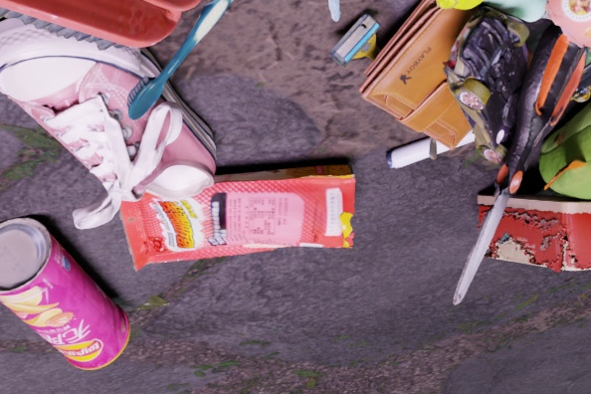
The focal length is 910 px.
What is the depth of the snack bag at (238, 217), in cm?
82.4
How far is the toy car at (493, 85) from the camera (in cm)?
68.6
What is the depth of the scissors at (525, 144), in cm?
70.2
